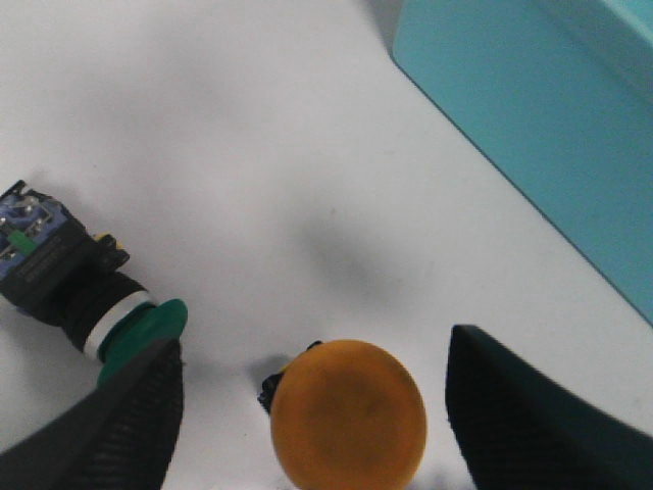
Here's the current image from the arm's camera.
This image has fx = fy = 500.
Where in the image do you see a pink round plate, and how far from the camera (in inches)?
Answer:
The camera can't see the pink round plate from here.
Which is at a greater distance from the camera, the spot at (607, 362) or the spot at (76, 395)?
Answer:
The farther one is the spot at (607, 362).
What's the distance from my viewpoint to the green button?
Answer:
Its depth is about 7.1 inches.
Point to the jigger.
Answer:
I can't tell, because I don't see any jigger.
Need depth of the spot at (419, 128) from the camera.
Answer:
I'd say 9.8 inches.
